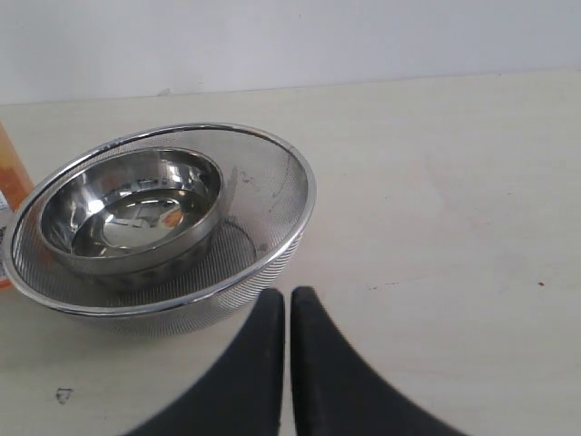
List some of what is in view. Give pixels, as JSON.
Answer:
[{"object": "bottle", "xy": [7, 186]}]

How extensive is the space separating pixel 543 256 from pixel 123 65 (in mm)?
577

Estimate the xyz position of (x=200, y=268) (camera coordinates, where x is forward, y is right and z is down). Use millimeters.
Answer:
(291, -58, 45)

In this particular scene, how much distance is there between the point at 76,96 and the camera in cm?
67.9

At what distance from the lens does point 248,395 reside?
69mm

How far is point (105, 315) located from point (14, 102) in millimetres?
610

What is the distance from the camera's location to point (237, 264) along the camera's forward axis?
307 mm

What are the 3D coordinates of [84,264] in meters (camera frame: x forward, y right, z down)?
(0.263, -0.119, 0.038)

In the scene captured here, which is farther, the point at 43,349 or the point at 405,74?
the point at 405,74

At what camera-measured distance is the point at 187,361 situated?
291 mm

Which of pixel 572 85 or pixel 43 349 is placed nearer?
pixel 43 349

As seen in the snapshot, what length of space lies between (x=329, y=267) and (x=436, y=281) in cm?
7.8

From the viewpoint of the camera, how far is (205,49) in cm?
62.7

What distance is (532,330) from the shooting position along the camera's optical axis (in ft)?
0.945

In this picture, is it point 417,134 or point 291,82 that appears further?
point 291,82

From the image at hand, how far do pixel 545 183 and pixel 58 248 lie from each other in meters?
0.405

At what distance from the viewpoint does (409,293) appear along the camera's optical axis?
1.049 feet

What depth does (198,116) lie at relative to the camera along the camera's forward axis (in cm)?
59.9
